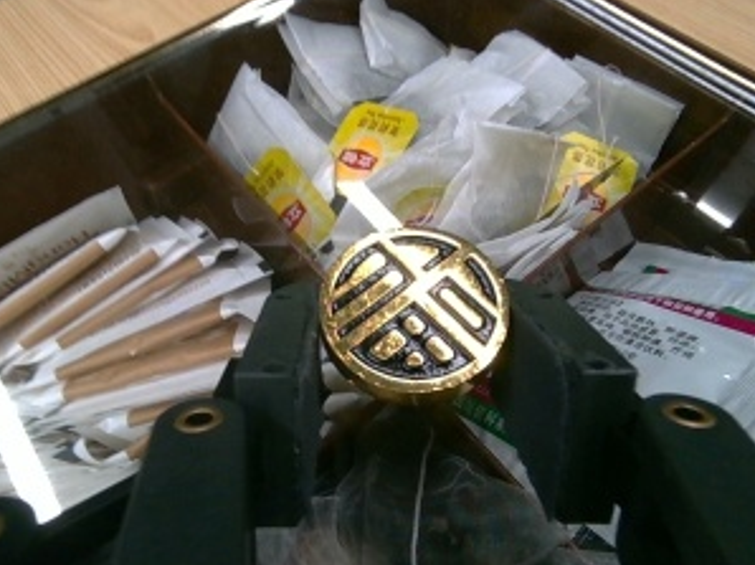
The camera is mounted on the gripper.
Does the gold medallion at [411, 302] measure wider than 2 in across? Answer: No
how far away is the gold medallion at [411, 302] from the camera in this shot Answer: Maybe 8.8 cm.
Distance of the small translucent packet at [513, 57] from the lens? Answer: 18.2 cm.
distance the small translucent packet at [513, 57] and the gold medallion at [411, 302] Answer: Approximately 12.9 cm.
